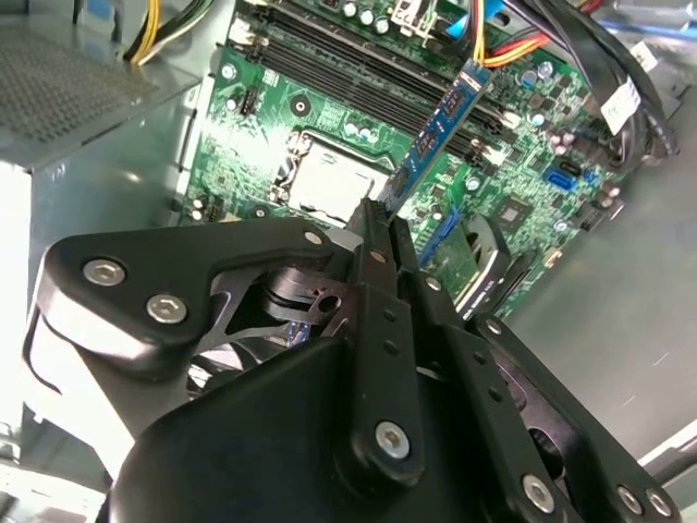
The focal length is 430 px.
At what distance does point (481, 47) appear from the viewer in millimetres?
194

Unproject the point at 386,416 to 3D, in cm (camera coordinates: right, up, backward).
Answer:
(0.6, -2.5, -6.8)

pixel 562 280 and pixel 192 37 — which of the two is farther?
pixel 562 280

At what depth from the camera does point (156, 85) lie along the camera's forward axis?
217 millimetres

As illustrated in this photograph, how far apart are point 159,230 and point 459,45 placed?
0.545ft

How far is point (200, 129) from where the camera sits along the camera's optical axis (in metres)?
0.264

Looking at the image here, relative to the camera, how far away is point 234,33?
219 millimetres

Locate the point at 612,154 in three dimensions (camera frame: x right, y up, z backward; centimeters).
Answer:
(13.7, 5.4, -22.1)

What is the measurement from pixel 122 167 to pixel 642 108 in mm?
224

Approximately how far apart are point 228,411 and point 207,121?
22.8 centimetres

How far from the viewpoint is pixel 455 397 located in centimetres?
8.7

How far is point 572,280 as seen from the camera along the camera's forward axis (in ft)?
0.902

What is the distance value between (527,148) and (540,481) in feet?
0.736

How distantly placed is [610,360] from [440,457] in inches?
7.77

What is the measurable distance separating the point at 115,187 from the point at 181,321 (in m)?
0.145

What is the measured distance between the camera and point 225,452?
0.059 m

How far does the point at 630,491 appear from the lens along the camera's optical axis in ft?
0.269

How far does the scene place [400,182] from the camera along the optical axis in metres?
0.166

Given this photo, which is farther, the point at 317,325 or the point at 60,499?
the point at 60,499

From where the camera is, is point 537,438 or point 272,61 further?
point 272,61

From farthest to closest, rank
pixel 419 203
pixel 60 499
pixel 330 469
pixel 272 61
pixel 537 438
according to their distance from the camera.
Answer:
1. pixel 419 203
2. pixel 272 61
3. pixel 60 499
4. pixel 537 438
5. pixel 330 469

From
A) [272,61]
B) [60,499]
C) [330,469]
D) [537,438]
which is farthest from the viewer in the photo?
[272,61]

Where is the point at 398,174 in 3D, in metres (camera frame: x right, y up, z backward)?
(0.020, 0.032, -0.168)
